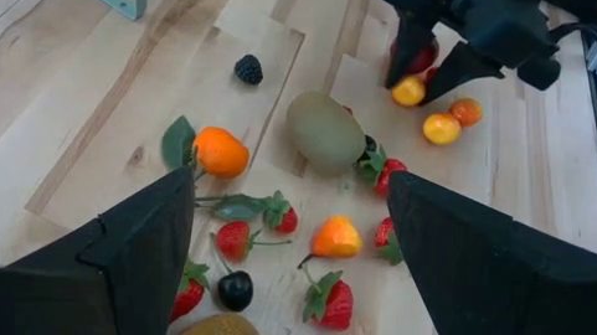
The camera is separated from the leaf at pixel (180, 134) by 32 centimetres.
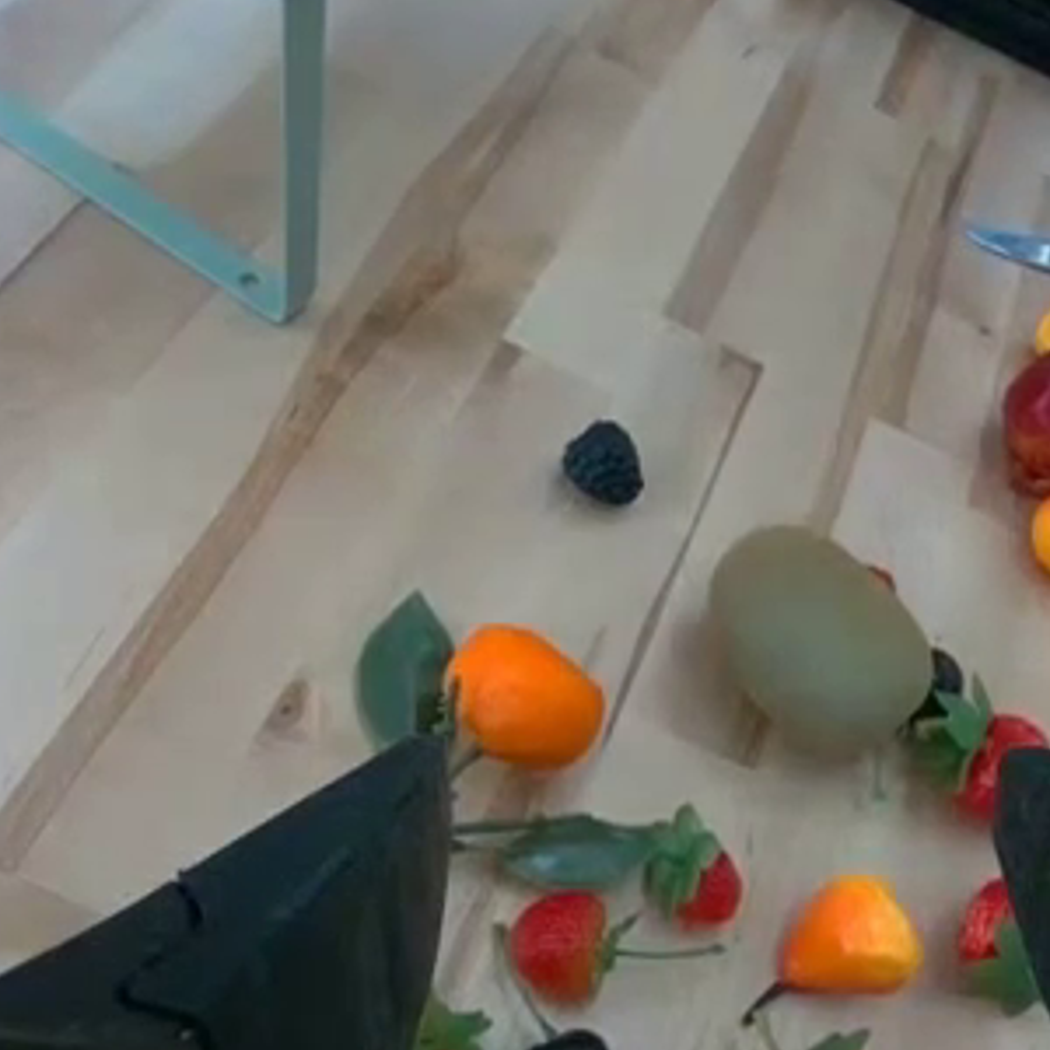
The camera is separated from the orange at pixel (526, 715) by 29 centimetres.
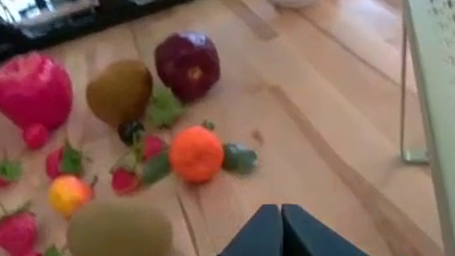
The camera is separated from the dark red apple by 42 centimetres.
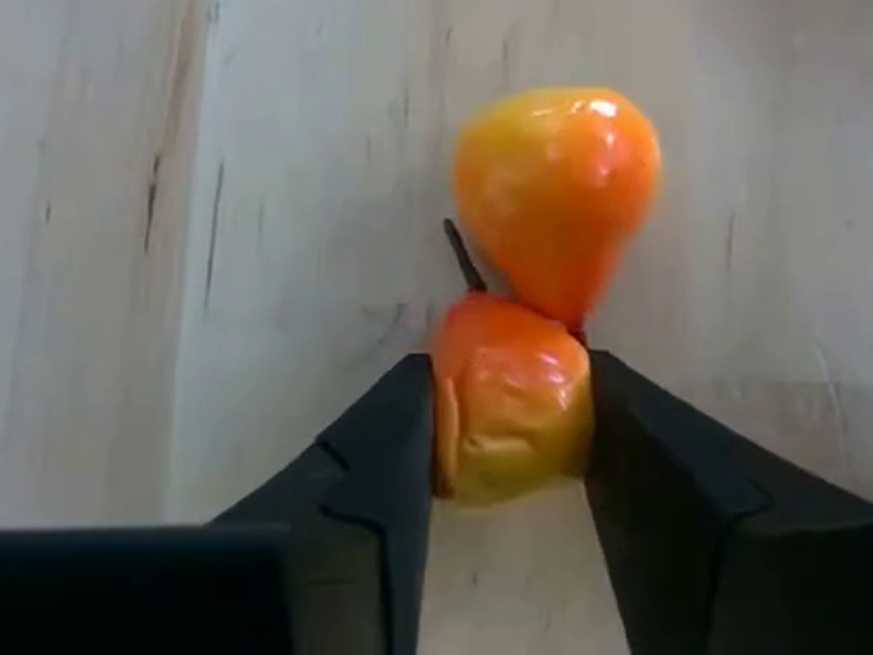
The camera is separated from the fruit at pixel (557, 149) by 9 centimetres.
